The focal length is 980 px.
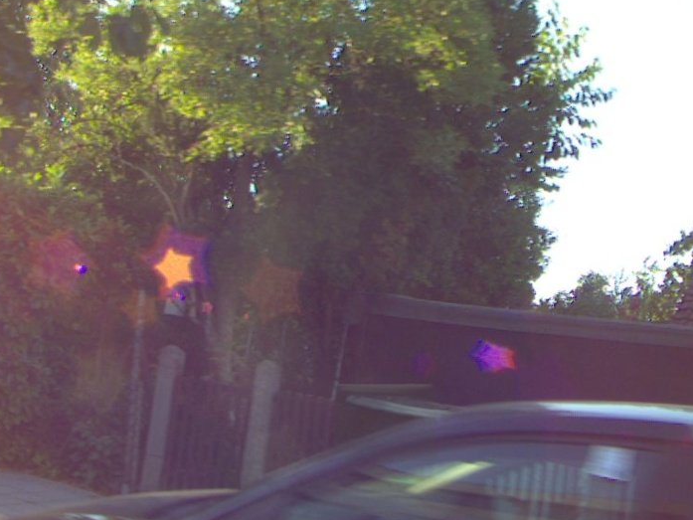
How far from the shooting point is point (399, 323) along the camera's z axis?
10.4 metres

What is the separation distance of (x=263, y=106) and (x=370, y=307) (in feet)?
10.9

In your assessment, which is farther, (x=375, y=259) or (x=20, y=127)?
(x=375, y=259)

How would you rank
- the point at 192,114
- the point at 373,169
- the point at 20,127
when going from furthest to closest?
the point at 192,114, the point at 373,169, the point at 20,127

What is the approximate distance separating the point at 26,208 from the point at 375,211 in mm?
3636

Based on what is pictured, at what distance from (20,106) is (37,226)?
3.68 meters

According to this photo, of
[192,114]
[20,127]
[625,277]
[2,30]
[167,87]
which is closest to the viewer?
[2,30]

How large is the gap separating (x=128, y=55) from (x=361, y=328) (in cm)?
658

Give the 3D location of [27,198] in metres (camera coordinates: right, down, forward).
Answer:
(-2.77, -0.51, 8.38)

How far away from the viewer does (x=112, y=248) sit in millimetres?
9673

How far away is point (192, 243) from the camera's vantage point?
8.83 metres

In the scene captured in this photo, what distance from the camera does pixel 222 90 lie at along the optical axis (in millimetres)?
7989

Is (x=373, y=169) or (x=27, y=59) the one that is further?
(x=373, y=169)

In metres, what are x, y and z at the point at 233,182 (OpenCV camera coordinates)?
(-1.16, -0.75, 9.88)

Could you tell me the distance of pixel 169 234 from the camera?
29.2ft

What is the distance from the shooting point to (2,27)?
4559 millimetres

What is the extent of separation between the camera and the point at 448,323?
33.3 ft

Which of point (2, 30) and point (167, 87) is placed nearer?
point (2, 30)

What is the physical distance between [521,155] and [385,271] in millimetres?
3348

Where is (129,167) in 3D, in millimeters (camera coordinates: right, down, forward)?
(-2233, -909, 10022)

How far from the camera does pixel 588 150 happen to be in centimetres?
1346

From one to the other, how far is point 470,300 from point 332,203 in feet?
10.4

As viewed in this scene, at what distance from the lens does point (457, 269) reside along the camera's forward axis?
13705 mm
